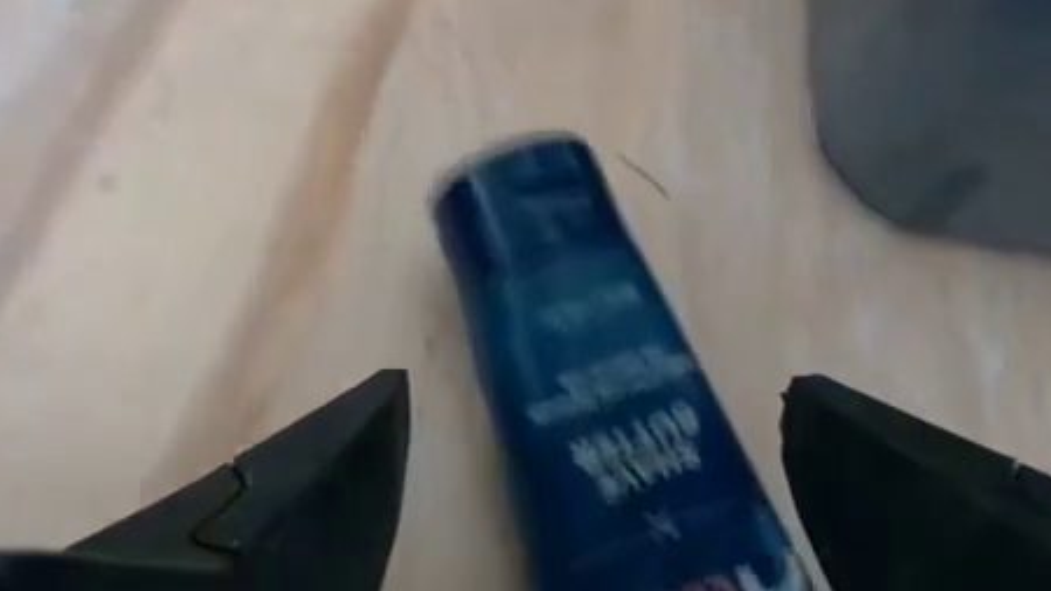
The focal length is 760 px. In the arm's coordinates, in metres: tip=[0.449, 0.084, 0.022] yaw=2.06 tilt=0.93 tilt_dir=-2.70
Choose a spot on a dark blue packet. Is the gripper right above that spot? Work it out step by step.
Dark blue packet: at (589, 419)
Spot straight below the gripper: (591, 397)
Gap right in the picture ~ -0.001 m
Gap up in the picture ~ -0.004 m
Picture right, in the arm's axes = (cos(yaw), sin(yaw)) = (cos(2.06), sin(2.06)) = (-0.470, 0.883)
Picture up, in the arm's axes = (-sin(yaw), cos(yaw)) = (-0.883, -0.470)
Move = gap right * picture right + gap up * picture up = -0.001 * (-0.470, 0.883) + (-0.004) * (-0.883, -0.470) = (0.004, 0.001) m
New position = tip + move = (0.449, 0.084) + (0.004, 0.001) = (0.453, 0.085) m
Length of the move = sqrt(0.004**2 + 0.001**2) = 0.004 m
Lined up (within 0.02 m)? 0.004 < 0.02, so yes
